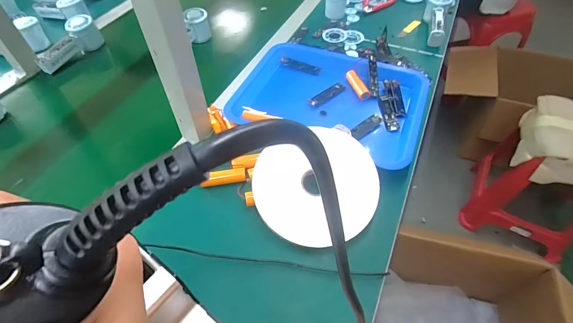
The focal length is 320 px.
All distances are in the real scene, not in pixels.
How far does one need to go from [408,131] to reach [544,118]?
71.0 centimetres

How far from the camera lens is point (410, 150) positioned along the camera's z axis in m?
0.506

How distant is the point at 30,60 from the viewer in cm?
66.9

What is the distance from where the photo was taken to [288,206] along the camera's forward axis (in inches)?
17.79

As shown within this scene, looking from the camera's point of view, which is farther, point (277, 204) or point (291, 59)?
point (291, 59)

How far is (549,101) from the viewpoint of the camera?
1.042 m

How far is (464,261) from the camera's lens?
1.025 metres

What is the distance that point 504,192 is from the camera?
1.112m

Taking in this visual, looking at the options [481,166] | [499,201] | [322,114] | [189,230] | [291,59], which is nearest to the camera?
[189,230]

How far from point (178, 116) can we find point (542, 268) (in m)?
0.933

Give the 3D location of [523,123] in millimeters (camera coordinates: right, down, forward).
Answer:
(785, -126, 1066)

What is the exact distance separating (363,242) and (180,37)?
367 mm

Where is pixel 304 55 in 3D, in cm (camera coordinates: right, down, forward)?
(3.9, -22.7, 69.2)

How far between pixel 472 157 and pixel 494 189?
0.277 metres

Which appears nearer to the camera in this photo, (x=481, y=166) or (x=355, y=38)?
(x=355, y=38)

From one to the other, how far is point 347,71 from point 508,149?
0.873 metres

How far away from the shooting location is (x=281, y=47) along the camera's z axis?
0.691 m

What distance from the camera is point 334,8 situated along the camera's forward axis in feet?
2.657

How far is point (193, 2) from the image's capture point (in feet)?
3.340

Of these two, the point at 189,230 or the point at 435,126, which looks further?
the point at 435,126

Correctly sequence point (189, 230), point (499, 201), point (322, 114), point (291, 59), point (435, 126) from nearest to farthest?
point (189, 230) < point (322, 114) < point (291, 59) < point (499, 201) < point (435, 126)

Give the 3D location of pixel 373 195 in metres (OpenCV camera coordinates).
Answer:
(0.124, 0.049, 0.460)

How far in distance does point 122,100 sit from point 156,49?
27.0 cm
